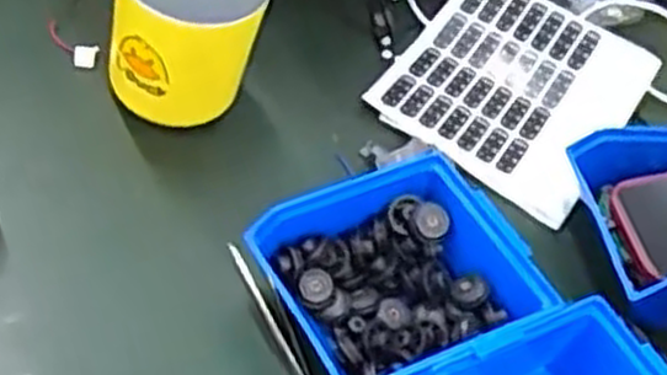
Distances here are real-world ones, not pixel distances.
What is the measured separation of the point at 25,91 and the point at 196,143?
12.5 centimetres

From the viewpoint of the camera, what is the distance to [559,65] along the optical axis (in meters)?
0.746

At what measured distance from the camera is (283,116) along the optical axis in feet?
2.157

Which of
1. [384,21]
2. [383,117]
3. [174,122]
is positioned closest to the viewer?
[174,122]

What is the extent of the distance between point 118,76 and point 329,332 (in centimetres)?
21.9

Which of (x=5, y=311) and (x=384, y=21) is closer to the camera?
(x=5, y=311)

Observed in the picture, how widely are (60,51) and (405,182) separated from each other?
26.1 cm

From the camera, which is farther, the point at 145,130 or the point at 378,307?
the point at 145,130

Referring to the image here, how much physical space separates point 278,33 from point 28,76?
7.27 inches

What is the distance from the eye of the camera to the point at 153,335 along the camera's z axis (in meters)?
0.519

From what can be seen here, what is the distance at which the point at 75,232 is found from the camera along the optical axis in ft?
1.813

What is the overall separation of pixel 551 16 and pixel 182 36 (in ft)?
1.117

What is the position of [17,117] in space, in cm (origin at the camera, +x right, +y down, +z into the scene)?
(-21.0, -4.7, 60.9)

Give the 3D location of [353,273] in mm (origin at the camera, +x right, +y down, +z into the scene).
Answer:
(11, 50, 555)

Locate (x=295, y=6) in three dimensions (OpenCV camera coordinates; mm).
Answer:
(-29, -139, 726)

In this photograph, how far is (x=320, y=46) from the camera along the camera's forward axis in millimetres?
706

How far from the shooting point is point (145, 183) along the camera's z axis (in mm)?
598

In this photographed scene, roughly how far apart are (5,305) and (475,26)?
430 millimetres

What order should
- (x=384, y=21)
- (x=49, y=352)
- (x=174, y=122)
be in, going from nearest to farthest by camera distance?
(x=49, y=352) → (x=174, y=122) → (x=384, y=21)

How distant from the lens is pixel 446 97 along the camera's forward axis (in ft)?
2.313

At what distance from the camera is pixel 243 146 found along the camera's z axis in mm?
636

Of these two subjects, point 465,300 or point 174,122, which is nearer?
point 465,300

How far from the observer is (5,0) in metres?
0.676
